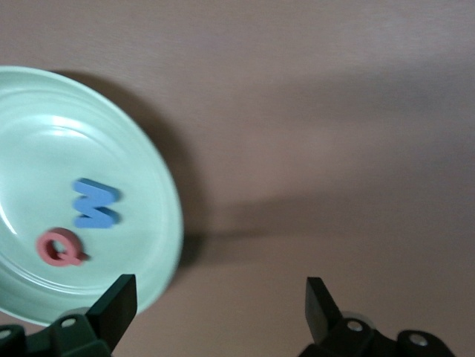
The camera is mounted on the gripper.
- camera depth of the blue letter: 212 millimeters.
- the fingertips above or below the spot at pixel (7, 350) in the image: Above.
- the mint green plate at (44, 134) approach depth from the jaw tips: 51 millimeters.
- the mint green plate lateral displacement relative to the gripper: 131 millimeters left.
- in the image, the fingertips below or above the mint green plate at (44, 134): Below.
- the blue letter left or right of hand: Left.
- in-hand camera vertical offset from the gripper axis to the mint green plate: 92 millimeters up.
